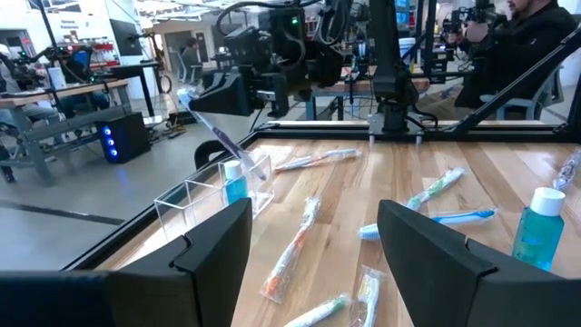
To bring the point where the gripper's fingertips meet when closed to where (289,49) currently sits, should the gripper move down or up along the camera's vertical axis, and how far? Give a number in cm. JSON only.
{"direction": "up", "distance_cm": 18.9}

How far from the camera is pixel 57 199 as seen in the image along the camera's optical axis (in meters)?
2.585

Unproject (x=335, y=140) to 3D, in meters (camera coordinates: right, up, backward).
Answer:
(0.111, 0.067, -0.761)

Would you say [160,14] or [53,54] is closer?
[53,54]

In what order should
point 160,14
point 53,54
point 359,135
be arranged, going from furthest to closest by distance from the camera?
point 160,14
point 53,54
point 359,135

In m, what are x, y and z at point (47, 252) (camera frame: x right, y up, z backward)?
(-1.576, -0.551, -1.870)

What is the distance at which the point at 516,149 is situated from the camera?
61.4 cm

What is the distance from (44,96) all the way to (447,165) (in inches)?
119.39

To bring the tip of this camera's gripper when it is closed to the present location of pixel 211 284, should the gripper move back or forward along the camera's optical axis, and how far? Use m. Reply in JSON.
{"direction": "back", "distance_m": 0.045}

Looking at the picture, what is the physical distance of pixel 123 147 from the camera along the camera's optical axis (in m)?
3.278

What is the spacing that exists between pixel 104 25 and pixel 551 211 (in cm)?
449.7

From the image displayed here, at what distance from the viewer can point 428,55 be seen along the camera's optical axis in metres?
1.614

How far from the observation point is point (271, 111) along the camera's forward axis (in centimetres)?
40.4

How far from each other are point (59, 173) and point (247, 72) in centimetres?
367.8

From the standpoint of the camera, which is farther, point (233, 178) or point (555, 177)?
point (555, 177)

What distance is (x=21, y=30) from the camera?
309.9 cm

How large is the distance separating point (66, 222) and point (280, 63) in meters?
2.526

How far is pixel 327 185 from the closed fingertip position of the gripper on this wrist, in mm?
429

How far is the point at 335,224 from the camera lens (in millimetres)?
420

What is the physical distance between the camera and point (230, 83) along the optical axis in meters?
0.394

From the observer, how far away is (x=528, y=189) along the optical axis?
1.515 feet

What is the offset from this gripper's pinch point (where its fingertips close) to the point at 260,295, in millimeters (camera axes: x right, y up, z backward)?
(-45, -119, -204)

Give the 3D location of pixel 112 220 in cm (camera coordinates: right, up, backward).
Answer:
(-134.0, -40.0, -216.5)

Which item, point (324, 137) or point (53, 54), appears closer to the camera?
point (324, 137)

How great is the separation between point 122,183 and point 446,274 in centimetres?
320.6

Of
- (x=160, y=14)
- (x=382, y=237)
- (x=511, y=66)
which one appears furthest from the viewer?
(x=160, y=14)

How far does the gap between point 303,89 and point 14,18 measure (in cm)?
418.6
